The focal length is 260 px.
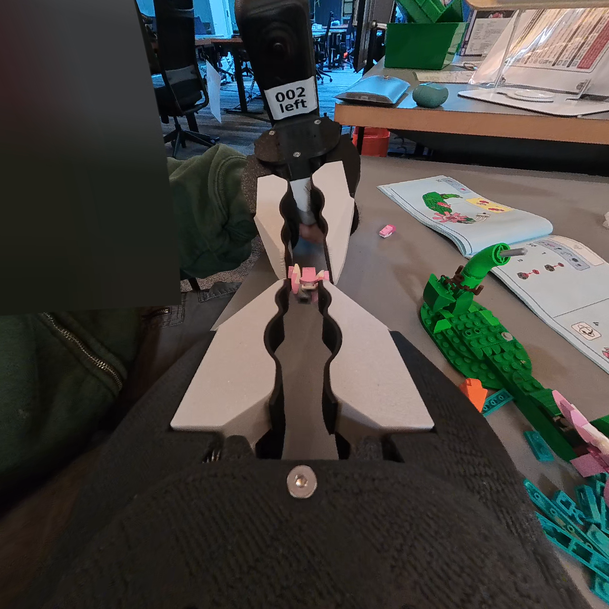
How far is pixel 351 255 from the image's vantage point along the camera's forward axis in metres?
0.29

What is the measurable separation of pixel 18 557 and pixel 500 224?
52.8cm

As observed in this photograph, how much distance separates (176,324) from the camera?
0.34m

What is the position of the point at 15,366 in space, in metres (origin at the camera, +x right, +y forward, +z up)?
(-0.185, 0.163, -0.040)

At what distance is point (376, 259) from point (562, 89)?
0.57 metres

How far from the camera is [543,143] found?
0.43 m

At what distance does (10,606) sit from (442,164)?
70.3 centimetres

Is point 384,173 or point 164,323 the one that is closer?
point 164,323

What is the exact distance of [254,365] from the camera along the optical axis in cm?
8.1

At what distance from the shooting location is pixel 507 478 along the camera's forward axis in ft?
0.18

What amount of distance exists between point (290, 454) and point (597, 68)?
2.531ft

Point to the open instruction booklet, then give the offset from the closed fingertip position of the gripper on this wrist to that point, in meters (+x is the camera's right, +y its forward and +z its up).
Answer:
[468, 214], offset (0.217, 0.185, 0.106)

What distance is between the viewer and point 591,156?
43.6 centimetres

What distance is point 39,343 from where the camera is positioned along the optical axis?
0.607 ft

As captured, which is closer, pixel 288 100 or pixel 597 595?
pixel 597 595

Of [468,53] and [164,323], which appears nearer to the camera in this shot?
[164,323]

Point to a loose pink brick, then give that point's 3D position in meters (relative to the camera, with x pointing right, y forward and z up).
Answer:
(386, 230), at (0.100, 0.310, 0.090)

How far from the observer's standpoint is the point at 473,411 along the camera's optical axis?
0.07 m

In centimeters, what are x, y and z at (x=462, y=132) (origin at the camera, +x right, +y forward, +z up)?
(27.1, 43.8, 29.5)
